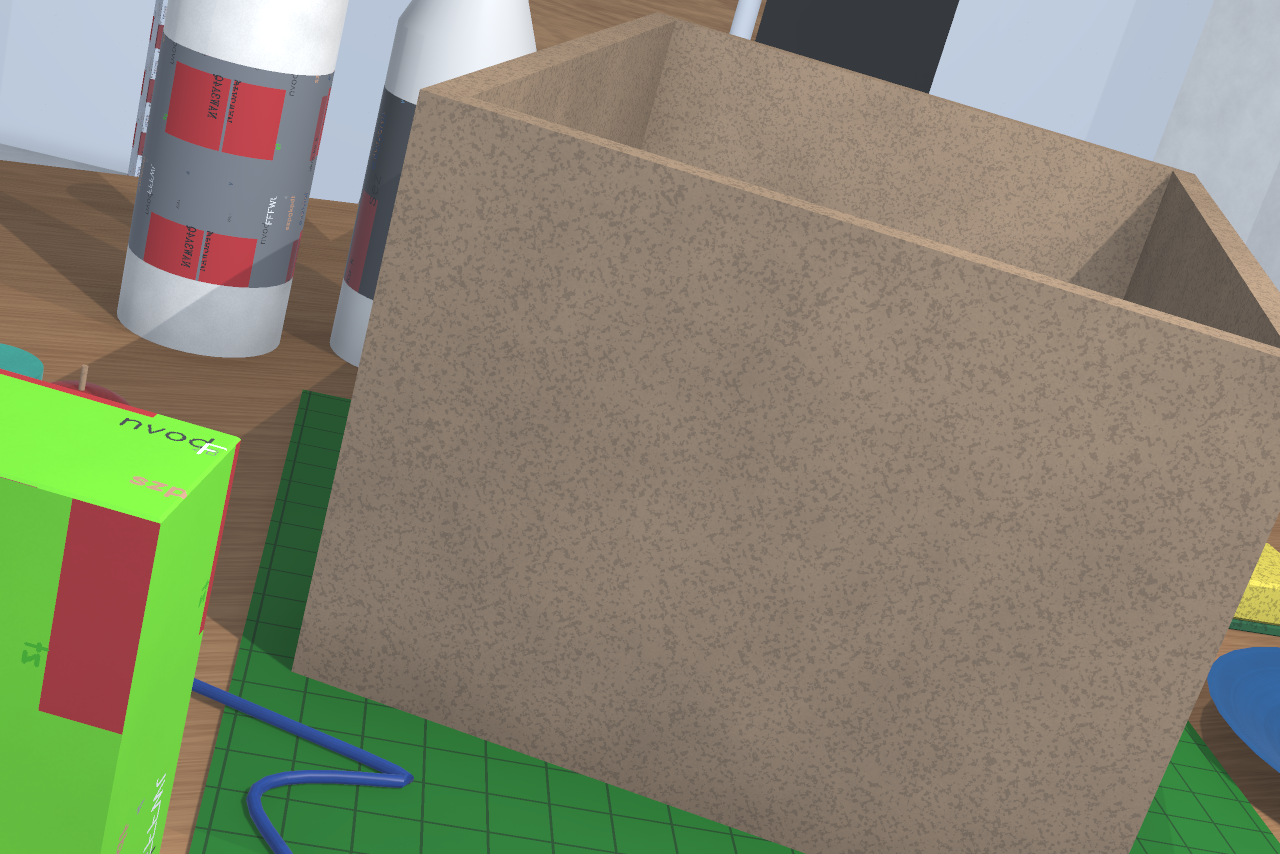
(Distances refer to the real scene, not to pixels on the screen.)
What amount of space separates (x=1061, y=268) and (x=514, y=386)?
43.4 cm

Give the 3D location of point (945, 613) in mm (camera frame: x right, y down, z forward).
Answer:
(102, 62, 554)

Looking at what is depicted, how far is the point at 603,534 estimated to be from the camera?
57.0cm

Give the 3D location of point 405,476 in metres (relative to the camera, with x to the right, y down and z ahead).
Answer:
(-0.082, 0.017, 0.579)

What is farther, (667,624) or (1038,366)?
(667,624)

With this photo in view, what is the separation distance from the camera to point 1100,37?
3417 mm

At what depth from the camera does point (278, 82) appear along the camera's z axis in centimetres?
83.3

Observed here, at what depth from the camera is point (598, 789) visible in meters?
0.594

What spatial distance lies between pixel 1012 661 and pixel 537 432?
0.176 meters

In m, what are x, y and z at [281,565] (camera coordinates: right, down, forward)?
(-0.147, 0.057, 0.685)

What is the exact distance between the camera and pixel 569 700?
23.31 inches

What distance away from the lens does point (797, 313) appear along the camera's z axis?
1.751 ft

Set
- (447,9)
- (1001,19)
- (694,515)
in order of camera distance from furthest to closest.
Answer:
1. (1001,19)
2. (447,9)
3. (694,515)

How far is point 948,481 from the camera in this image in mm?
540

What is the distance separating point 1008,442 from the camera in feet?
1.746

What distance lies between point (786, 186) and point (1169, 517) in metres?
0.424

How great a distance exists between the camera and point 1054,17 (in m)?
3.395

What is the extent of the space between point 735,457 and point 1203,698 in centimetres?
37.6

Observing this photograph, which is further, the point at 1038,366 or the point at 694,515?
the point at 694,515

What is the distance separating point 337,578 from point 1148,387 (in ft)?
0.937

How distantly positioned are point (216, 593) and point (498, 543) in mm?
141

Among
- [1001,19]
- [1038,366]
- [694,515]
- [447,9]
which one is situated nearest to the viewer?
[1038,366]
